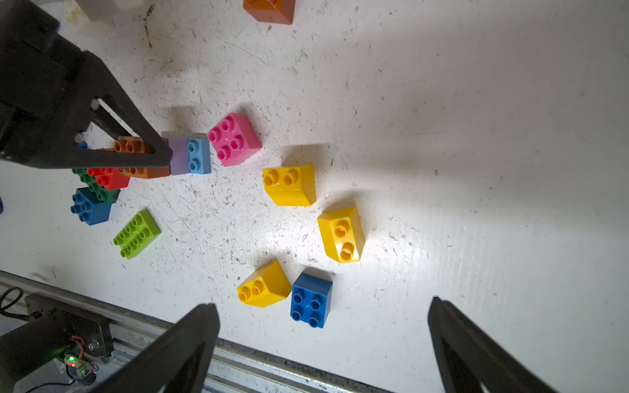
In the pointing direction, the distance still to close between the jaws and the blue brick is 0.066 metres.
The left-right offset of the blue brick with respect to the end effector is 0.007 metres left.
